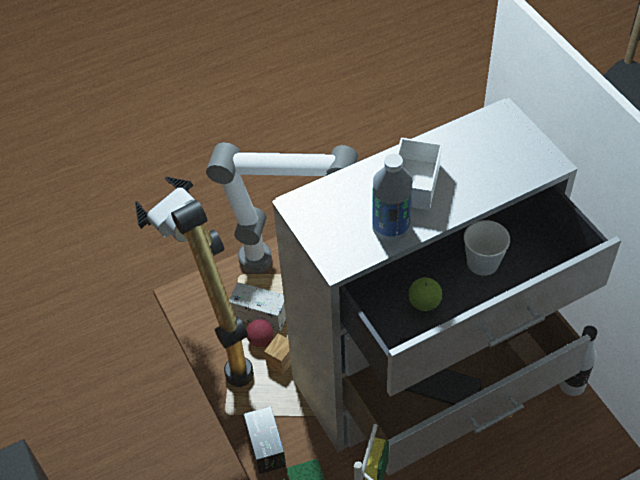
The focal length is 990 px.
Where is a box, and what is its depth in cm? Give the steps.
Location: (524, 350)
Endpoints: (512, 361), (535, 342)
Span in pixels = sqrt((535 - 512)**2 + (361 - 342)**2) = 30 px
True span ~ 6.4 cm
Depth = focal length * true span / span in pixels = 990 * 6.4 / 30 = 211.2 cm
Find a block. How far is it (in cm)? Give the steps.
Location: (278, 354)
Endpoints: (269, 346), (290, 362)
Span in pixels = sqrt((290 - 269)**2 + (362 - 346)**2) = 26 px
True span ~ 6.5 cm
Depth = focal length * true span / span in pixels = 990 * 6.5 / 26 = 247.5 cm
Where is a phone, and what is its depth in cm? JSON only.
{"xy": [447, 386], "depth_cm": 208.7}
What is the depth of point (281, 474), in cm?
218.2
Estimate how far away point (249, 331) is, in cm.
234.3
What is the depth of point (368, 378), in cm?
211.5
